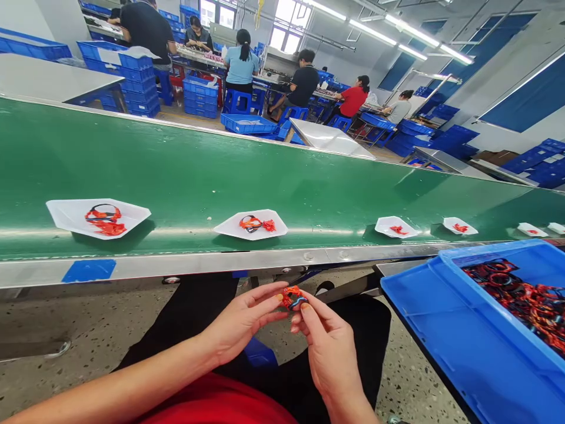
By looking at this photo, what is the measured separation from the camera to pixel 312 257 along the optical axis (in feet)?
1.13

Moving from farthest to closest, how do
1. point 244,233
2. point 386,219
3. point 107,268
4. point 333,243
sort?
point 386,219, point 333,243, point 244,233, point 107,268

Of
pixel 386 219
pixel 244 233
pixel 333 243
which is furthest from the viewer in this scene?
pixel 386 219

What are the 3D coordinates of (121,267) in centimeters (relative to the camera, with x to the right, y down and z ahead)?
(-22.3, 10.1, 24.3)

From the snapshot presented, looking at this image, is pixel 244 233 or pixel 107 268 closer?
pixel 107 268

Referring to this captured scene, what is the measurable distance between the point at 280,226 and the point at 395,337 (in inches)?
16.20

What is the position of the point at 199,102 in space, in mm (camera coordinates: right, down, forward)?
(-1107, -1924, 2424)

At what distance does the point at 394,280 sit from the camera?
329 mm

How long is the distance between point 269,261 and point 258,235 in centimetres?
6.6

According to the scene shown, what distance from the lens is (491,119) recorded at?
20.129 ft

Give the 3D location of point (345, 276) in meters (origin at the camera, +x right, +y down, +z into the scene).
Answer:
(0.418, 0.566, 1.235)

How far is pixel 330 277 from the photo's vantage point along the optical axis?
45.34 inches

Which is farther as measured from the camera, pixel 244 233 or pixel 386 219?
pixel 386 219

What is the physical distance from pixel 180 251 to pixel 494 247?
1.752 ft

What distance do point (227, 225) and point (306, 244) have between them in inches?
6.44

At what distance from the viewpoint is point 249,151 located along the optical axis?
2.146 ft

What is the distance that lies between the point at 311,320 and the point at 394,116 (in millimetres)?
4847

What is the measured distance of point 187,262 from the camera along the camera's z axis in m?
0.28

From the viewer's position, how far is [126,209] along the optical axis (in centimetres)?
30.3

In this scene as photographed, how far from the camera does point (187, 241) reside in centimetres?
30.5

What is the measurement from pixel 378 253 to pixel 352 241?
2.43 inches

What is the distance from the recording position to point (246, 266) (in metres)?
0.31
